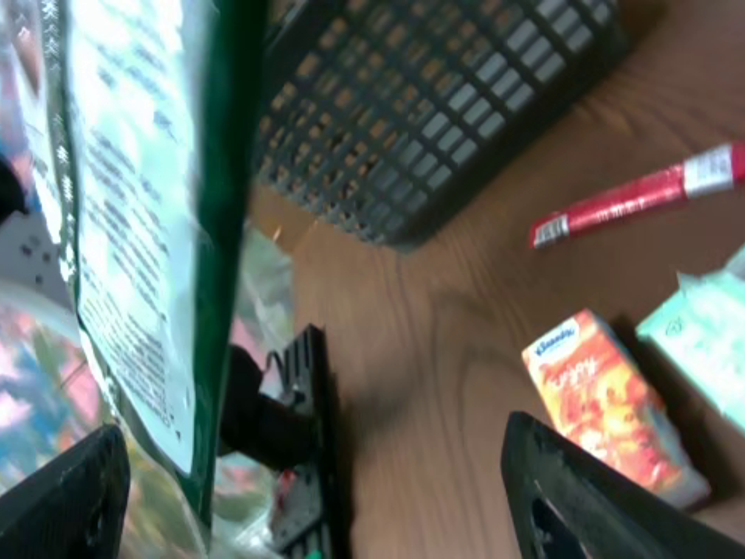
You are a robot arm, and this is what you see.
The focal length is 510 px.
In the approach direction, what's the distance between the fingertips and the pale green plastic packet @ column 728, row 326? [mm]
148 millimeters
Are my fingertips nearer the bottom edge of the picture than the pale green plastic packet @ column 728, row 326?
Yes
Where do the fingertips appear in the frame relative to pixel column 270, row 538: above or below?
Above
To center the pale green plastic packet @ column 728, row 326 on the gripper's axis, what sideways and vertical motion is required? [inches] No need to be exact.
Right: 8 inches, then down: 2 inches
